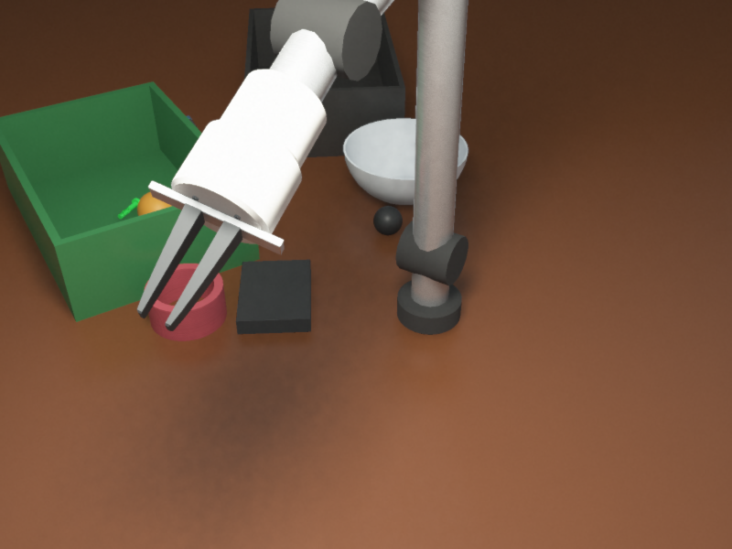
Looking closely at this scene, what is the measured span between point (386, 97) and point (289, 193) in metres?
0.77

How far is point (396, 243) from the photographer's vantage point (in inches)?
47.14

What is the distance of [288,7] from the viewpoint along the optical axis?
651 mm

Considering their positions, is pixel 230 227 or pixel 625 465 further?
pixel 625 465

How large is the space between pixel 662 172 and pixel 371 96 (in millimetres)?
493

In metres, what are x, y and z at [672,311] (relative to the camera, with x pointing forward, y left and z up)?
(1.078, -0.399, -0.048)

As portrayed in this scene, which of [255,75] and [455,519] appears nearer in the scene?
[255,75]

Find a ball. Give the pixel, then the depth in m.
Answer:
[388,220], 1.185 m

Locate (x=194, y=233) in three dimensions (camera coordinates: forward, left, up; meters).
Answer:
(0.601, 0.125, 0.030)

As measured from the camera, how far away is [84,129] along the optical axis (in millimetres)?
1321

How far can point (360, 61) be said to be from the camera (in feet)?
2.17

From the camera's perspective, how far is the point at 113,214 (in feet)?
4.11

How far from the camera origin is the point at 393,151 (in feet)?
4.44

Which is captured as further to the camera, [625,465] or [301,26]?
[625,465]

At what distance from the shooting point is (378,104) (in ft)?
4.42

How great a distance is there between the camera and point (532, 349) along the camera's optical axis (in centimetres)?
102.1

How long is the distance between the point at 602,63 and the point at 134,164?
0.96 m

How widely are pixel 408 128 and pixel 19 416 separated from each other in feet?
2.41
